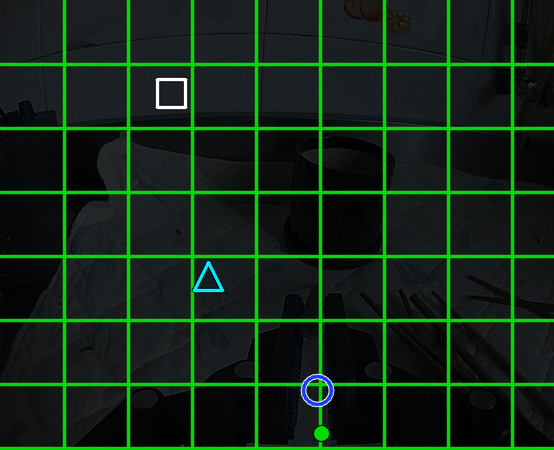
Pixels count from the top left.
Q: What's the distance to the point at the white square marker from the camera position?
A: 41.8 cm
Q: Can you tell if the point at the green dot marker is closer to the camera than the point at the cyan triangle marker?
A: yes
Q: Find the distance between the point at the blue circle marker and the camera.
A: 23.0 cm
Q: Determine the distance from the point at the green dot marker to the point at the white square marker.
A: 42.3 cm
